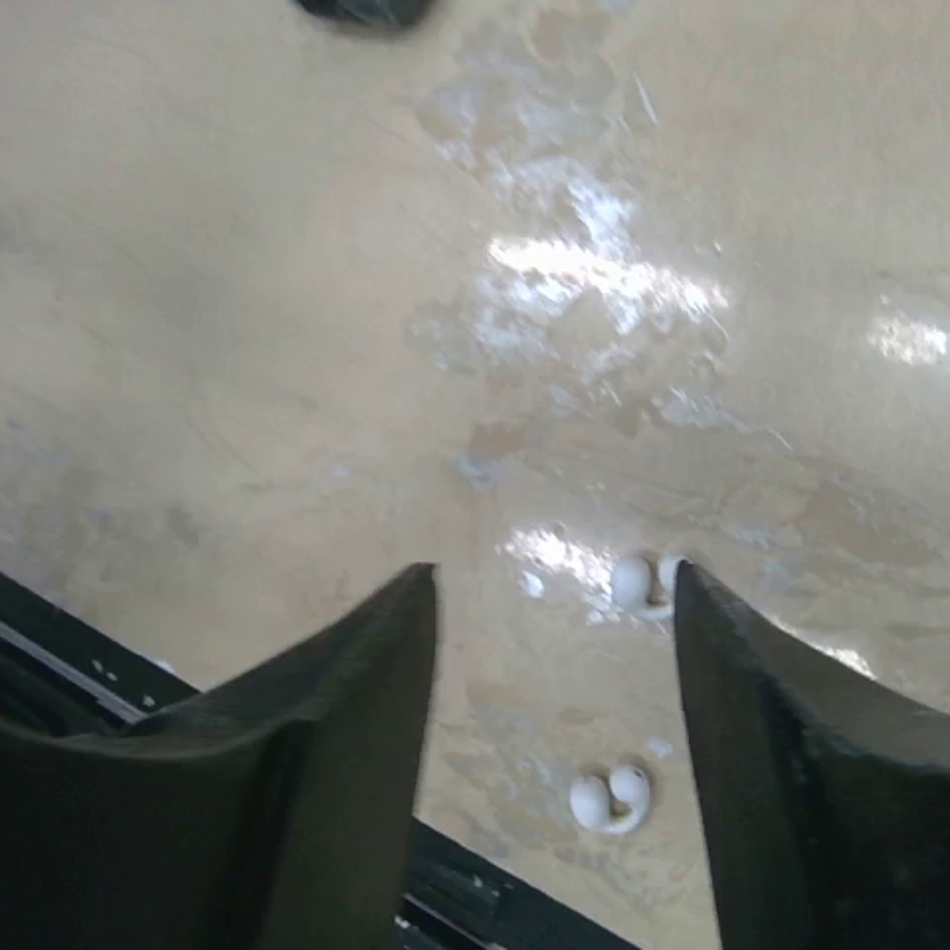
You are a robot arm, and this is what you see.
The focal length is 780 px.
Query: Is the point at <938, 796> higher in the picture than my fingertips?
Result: no
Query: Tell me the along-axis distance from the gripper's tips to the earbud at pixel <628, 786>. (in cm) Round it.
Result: 1
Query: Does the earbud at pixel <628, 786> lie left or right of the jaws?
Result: right
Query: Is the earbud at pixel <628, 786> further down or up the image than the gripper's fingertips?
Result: down
